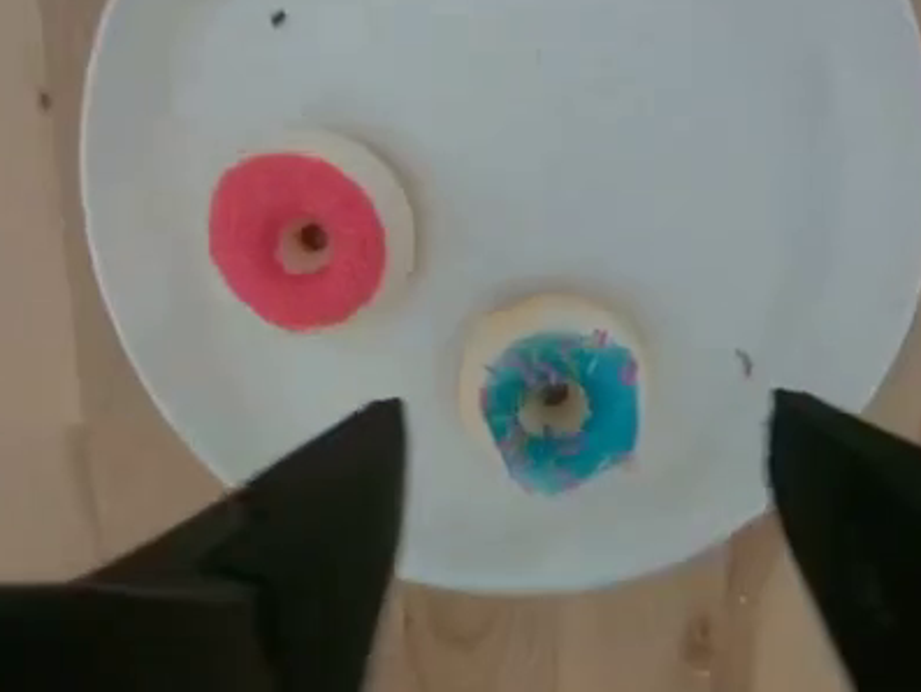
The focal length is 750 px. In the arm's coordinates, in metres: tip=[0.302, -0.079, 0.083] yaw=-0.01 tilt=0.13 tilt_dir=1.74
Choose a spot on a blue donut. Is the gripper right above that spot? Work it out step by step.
Blue donut: pixel (555, 358)
Spot straight below the gripper: (560, 283)
Gap right in the picture: about -0.002 m
Gap up in the picture: about -0.016 m
Picture right, in the arm's axes = (cos(yaw), sin(yaw)) = (cos(-0.01), sin(-0.01)) = (1.000, -0.010)
Picture up, in the arm's axes = (-sin(yaw), cos(yaw)) = (0.010, 1.000)
Move = gap right * picture right + gap up * picture up = -0.002 * (1.000, -0.010) + (-0.016) * (0.010, 1.000) = (-0.002, -0.016) m
Goal = tip + move = (0.302, -0.079) + (-0.002, -0.016) = (0.300, -0.095) m
Distance to move = sqrt((-0.002)^2 + (-0.016)^2) = 0.016 m
Lined up (within 0.02 m)? 0.016 < 0.02, so yes
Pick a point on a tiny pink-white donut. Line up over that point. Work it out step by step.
Tiny pink-white donut: pixel (312, 214)
Spot straight below the gripper: (560, 283)
Gap right in the picture: about -0.057 m
Gap up in the picture: about 0.019 m
Picture right, in the arm's axes = (cos(yaw), sin(yaw)) = (cos(-0.01), sin(-0.01)) = (1.000, -0.010)
Picture up, in the arm's axes = (-sin(yaw), cos(yaw)) = (0.010, 1.000)
Move = gap right * picture right + gap up * picture up = -0.057 * (1.000, -0.010) + 0.019 * (0.010, 1.000) = (-0.057, 0.020) m
Goal = tip + move = (0.302, -0.079) + (-0.057, 0.020) = (0.245, -0.059) m
Distance to move = sqrt((-0.057)^2 + 0.020^2) = 0.060 m
Lined up to begin with (within 0.02 m)? 0.060 >= 0.02, so no
